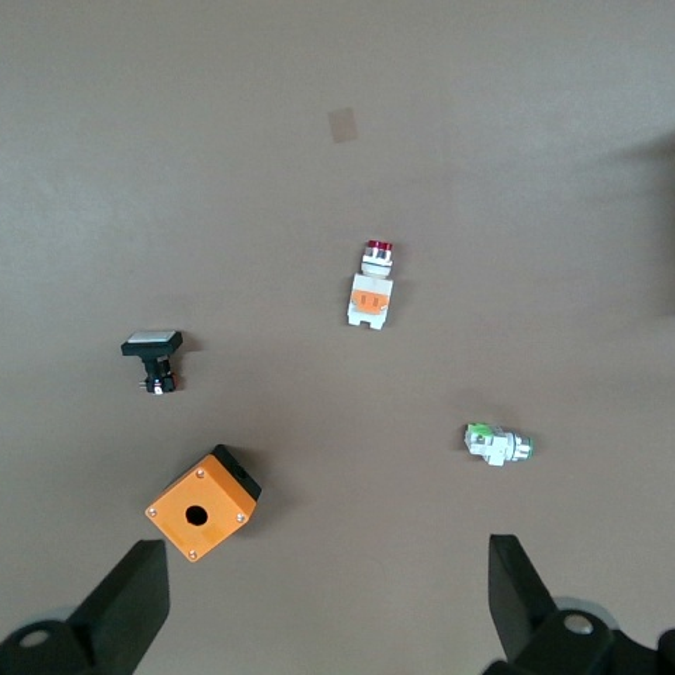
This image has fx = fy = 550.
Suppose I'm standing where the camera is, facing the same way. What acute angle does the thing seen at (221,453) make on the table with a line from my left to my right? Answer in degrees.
47
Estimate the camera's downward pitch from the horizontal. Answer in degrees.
79
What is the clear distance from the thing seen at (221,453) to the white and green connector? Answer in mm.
217
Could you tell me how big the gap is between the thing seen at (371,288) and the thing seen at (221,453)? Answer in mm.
190
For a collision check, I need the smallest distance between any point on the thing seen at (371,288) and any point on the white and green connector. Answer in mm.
133
